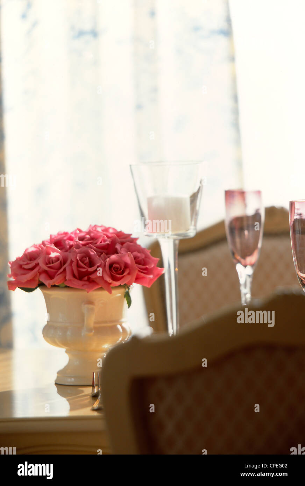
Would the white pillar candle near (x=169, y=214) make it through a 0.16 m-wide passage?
yes
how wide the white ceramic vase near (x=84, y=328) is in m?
0.14 m
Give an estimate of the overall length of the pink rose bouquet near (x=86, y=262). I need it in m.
0.25 m
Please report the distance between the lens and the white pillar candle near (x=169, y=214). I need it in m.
1.41 m
